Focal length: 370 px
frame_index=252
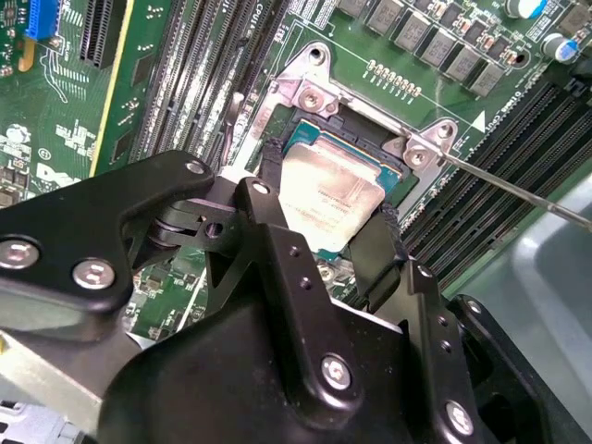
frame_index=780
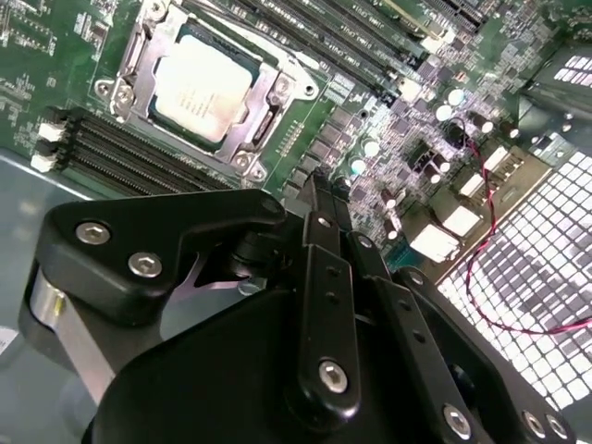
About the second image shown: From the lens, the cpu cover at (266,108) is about 193 mm away.
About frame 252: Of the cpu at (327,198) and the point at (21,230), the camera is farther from the cpu at (327,198).
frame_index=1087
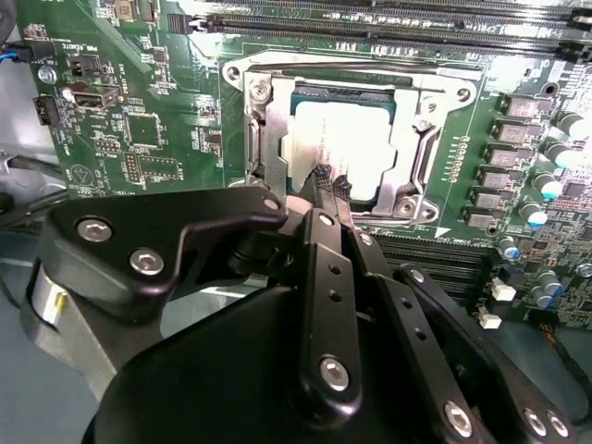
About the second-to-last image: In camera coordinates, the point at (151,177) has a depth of 217 mm.
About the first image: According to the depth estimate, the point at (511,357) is 95 mm from the camera.
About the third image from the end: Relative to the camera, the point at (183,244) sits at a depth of 102 mm.
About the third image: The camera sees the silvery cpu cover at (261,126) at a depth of 159 mm.
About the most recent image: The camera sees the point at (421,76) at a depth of 143 mm.
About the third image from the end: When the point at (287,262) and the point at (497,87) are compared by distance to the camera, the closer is the point at (287,262).
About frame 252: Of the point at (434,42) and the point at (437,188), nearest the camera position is the point at (434,42).
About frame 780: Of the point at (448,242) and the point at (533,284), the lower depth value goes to the point at (533,284).
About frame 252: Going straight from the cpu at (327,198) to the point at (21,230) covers 104 mm.
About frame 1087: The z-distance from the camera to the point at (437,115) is 147 mm.
